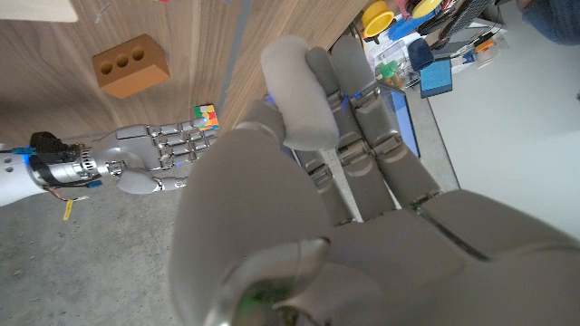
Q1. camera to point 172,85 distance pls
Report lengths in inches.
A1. ~18.0 in

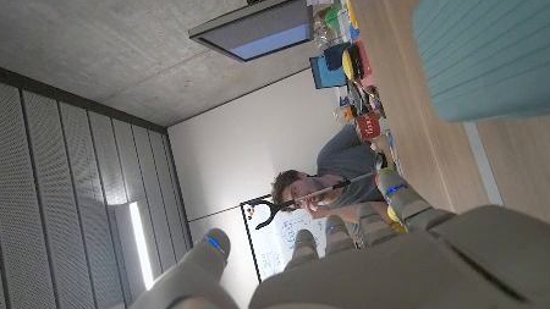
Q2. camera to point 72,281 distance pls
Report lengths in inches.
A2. ~52.7 in

